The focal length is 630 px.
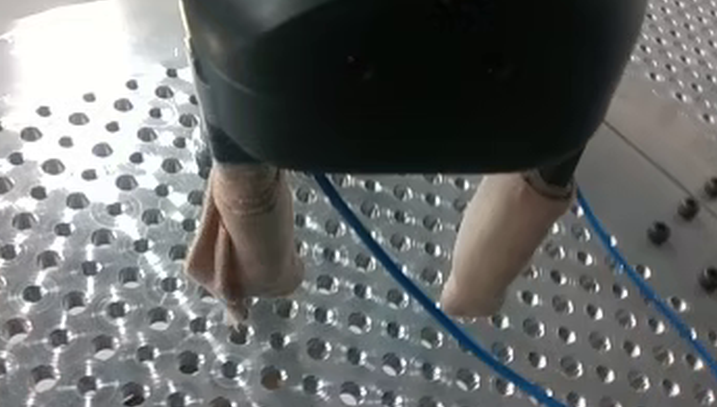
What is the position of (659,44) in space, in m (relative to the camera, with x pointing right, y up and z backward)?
(0.196, 0.103, -0.425)

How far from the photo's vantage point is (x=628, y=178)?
0.329m

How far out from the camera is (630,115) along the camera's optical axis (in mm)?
365

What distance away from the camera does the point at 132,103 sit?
281 millimetres

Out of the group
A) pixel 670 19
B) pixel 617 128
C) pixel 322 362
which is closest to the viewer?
pixel 322 362

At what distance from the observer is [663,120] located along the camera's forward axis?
14.56 inches

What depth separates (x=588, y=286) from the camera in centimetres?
28.0

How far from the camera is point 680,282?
11.41 inches

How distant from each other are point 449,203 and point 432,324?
0.216 feet

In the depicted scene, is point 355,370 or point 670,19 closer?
point 355,370

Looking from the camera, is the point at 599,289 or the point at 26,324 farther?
the point at 599,289

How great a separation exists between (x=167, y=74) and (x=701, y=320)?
10.39 inches

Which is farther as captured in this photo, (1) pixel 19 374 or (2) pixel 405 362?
(2) pixel 405 362

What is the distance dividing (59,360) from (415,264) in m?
0.136

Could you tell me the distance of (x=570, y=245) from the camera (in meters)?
0.288

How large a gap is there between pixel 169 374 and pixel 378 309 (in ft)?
0.263

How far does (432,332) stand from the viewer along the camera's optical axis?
0.241 meters

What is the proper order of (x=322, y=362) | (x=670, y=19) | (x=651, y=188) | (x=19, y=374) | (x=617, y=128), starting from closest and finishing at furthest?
1. (x=19, y=374)
2. (x=322, y=362)
3. (x=651, y=188)
4. (x=617, y=128)
5. (x=670, y=19)

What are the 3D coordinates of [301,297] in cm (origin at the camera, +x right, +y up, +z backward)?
(-2.2, -3.5, -23.7)

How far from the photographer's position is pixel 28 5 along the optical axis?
30.8 cm

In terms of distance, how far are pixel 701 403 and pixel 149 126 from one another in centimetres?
25.3

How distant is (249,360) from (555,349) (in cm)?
12.0

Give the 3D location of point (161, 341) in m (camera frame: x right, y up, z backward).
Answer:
(-0.067, -0.047, -0.213)
